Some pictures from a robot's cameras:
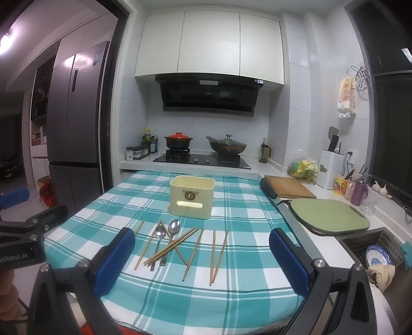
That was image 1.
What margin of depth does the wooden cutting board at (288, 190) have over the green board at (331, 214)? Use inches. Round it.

Just about 10in.

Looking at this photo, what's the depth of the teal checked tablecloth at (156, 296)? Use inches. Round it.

About 10in.

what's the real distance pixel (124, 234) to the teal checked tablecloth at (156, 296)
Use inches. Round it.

My estimate is 11in.

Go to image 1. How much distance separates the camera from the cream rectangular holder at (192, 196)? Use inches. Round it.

Its depth is about 22in.

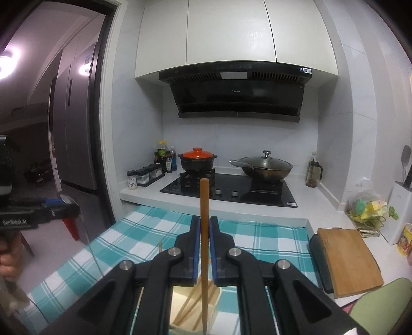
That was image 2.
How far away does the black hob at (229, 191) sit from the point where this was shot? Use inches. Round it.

35in or so.

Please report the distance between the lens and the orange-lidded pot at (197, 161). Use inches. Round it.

Roughly 36in from the viewpoint.

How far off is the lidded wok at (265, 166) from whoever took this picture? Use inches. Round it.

It's roughly 31in from the lens.

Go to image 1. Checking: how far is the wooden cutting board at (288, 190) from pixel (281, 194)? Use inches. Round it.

About 3in.

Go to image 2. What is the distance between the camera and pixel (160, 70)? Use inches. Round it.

It's 30in away.

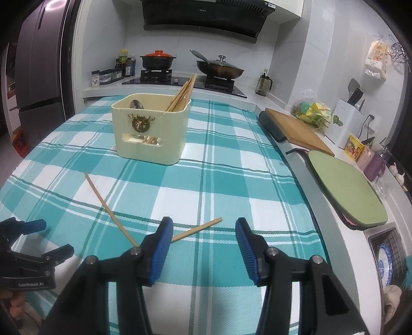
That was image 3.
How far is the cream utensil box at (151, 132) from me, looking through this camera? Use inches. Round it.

I'd estimate 11in.

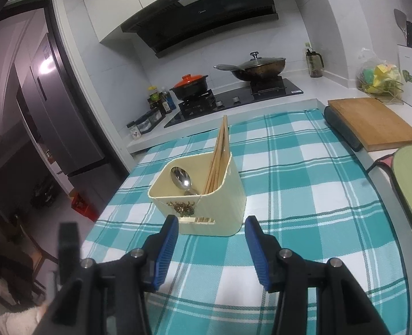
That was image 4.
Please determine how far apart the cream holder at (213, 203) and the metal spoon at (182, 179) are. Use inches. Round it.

About 6in, straight-line.

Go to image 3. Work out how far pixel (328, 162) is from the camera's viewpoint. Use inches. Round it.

Close to 14in.

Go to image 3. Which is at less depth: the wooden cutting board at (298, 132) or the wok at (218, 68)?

Pretty sure it's the wooden cutting board.

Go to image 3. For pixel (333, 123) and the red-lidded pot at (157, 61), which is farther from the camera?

The red-lidded pot at (157, 61).

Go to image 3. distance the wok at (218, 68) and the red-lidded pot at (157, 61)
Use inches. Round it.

The distance is about 15in.

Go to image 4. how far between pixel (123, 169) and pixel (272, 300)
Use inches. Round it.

Just about 40in.

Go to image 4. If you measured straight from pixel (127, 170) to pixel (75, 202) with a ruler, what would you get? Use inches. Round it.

Straight line: 45in.

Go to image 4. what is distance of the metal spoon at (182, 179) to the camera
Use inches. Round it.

Roughly 16in.

